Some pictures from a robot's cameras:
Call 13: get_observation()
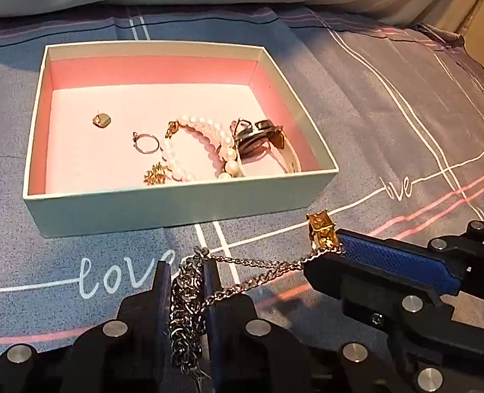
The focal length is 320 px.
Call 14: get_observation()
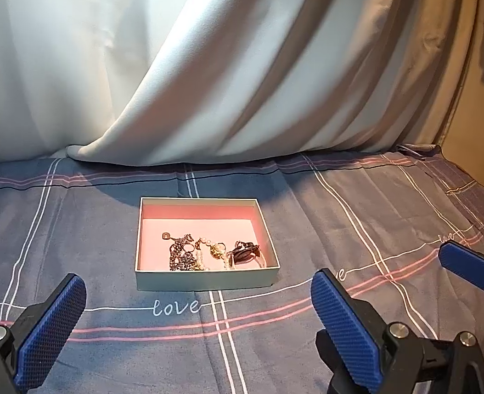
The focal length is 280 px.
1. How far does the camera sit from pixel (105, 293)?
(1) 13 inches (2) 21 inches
(1) 13 inches
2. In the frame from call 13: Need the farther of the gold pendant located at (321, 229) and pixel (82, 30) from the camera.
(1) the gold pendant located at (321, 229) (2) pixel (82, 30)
(2) pixel (82, 30)
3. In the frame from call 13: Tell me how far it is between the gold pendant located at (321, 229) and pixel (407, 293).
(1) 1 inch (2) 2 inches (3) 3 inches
(2) 2 inches
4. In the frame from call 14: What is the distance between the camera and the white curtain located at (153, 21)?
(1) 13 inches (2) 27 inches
(1) 13 inches
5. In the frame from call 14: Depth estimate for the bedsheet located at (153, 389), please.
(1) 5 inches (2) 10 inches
(2) 10 inches
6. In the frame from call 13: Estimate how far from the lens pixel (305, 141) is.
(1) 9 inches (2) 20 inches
(1) 9 inches
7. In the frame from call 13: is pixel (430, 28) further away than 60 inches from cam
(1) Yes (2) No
(2) No
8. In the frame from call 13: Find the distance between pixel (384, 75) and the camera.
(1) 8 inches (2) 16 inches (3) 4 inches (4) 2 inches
(2) 16 inches
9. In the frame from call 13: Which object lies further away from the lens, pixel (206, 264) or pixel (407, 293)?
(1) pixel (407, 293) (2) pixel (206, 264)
(2) pixel (206, 264)
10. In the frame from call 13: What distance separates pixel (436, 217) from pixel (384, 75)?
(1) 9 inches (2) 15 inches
(1) 9 inches
